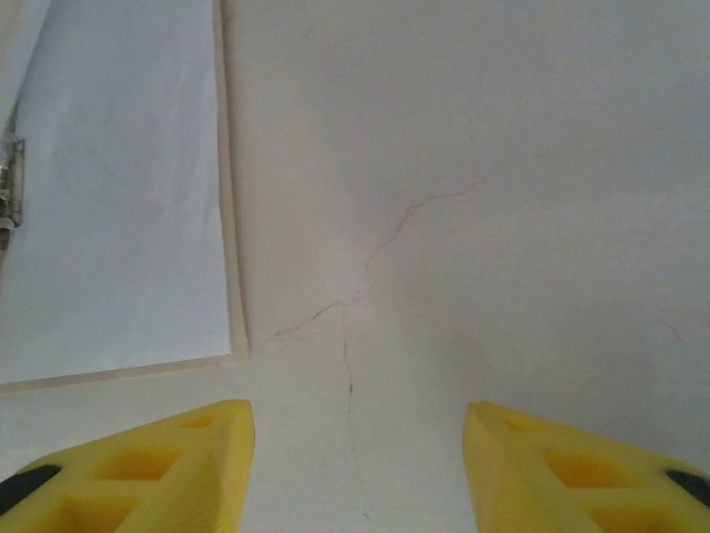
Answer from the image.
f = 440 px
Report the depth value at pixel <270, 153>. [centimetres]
21.4 centimetres
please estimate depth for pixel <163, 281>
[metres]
0.236 metres
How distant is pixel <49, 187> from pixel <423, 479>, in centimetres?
31.5 centimetres
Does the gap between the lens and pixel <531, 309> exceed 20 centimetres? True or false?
false
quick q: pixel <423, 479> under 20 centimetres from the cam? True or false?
true
